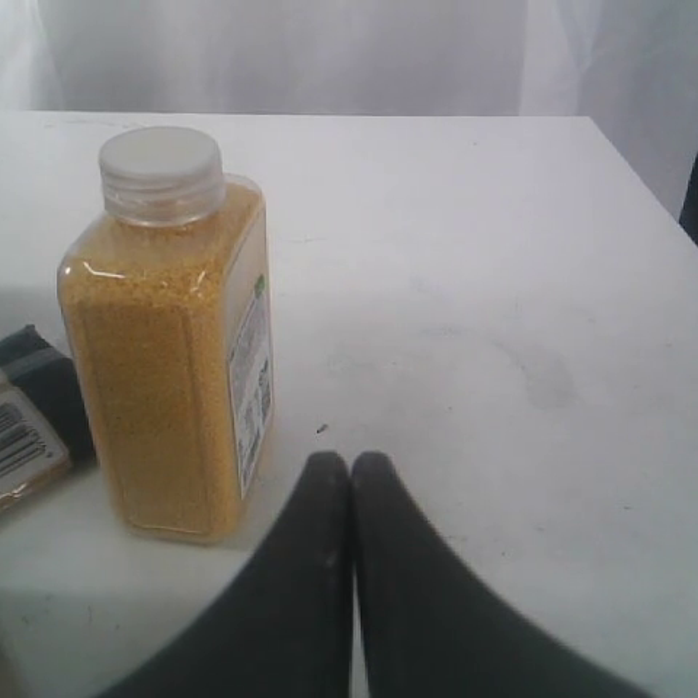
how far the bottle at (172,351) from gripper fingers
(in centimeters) ~13.6 centimeters
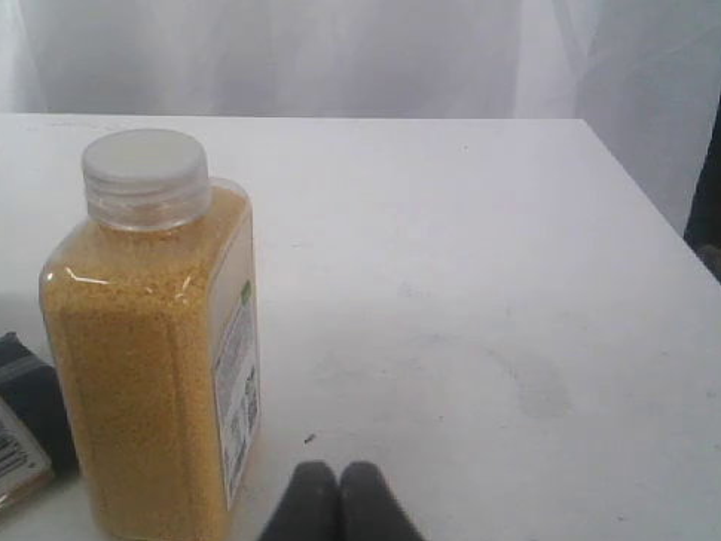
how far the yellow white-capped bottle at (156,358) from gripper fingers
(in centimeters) ~13.6 centimeters
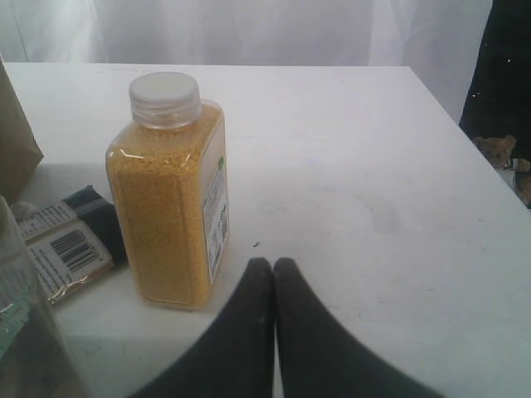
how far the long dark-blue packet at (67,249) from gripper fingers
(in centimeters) ~25.6 centimeters
